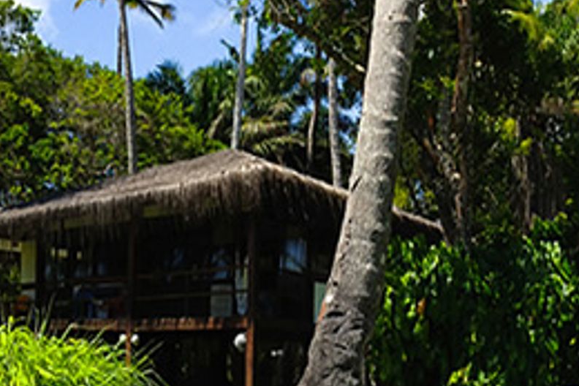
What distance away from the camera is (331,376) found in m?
8.88

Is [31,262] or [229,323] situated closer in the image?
[229,323]

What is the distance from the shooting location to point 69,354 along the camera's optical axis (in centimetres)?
1082

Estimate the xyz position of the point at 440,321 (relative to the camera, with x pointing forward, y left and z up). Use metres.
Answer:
(12.10, -1.54, -1.31)

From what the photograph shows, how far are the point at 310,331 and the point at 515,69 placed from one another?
7814 millimetres

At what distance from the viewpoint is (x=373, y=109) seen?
9162 millimetres

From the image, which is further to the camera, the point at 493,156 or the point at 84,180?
the point at 84,180

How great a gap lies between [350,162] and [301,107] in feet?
17.7

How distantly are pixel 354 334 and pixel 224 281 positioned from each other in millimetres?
13679

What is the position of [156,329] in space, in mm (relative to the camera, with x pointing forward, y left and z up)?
(22290, 2400, -2481)

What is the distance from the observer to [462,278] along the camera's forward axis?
1216 centimetres

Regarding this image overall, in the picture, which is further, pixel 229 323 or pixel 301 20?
pixel 229 323

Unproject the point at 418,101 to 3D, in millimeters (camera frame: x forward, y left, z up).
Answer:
(14630, -1600, 1137)

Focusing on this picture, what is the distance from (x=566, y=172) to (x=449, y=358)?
4.65 meters

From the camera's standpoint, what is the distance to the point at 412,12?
365 inches

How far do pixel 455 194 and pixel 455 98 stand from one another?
1.25 m

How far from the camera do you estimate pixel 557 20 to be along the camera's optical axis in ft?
110

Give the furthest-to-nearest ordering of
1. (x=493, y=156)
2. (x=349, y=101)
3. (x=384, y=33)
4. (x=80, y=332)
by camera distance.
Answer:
(x=349, y=101)
(x=80, y=332)
(x=493, y=156)
(x=384, y=33)

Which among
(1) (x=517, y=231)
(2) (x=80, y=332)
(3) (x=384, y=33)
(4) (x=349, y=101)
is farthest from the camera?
(4) (x=349, y=101)

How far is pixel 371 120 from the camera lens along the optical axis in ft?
30.0

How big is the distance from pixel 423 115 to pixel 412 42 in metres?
5.63

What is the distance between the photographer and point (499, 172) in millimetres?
22478

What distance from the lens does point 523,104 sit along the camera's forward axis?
17.3m
